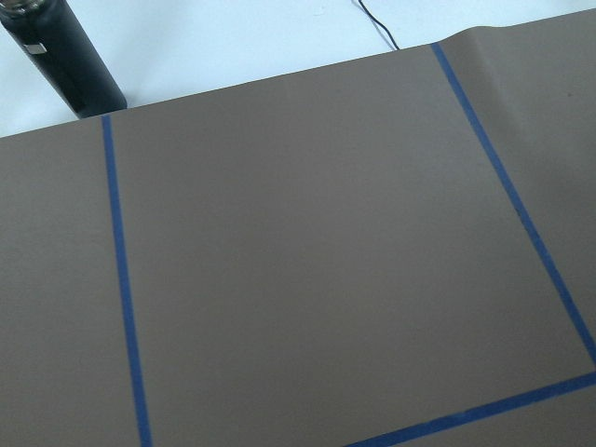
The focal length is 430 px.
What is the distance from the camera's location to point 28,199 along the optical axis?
0.459 m

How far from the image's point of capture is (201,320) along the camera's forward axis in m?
0.406

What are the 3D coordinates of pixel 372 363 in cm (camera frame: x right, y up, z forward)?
(6.7, -12.3, 38.8)

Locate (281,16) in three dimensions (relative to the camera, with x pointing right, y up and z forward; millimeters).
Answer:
(-26, 332, 684)

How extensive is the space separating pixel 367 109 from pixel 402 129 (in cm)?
4.7

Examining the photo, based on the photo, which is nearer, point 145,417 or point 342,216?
point 145,417

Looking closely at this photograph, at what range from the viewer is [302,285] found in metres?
0.417

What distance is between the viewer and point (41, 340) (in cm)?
40.3

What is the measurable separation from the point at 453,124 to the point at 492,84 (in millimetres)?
75

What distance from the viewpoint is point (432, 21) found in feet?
2.216

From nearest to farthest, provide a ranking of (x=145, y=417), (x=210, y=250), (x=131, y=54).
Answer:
(x=145, y=417)
(x=210, y=250)
(x=131, y=54)

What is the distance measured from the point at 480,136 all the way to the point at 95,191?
0.420 meters

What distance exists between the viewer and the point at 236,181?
1.514ft

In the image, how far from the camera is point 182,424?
37.3 centimetres

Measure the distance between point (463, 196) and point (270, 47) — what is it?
1.262 ft

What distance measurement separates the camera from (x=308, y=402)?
377 mm

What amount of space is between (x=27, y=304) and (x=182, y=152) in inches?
8.46

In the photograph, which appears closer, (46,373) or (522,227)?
(46,373)

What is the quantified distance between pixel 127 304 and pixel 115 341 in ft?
0.115

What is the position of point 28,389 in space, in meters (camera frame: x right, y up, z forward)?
(-0.242, -0.147, 0.387)

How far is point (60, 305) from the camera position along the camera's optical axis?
1.363ft

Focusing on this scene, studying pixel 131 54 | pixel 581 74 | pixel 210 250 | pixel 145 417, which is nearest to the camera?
pixel 145 417

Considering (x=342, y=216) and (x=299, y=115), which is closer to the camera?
(x=342, y=216)
